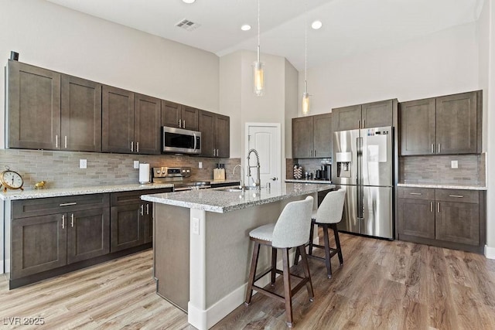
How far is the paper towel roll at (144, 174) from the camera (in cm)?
393.2
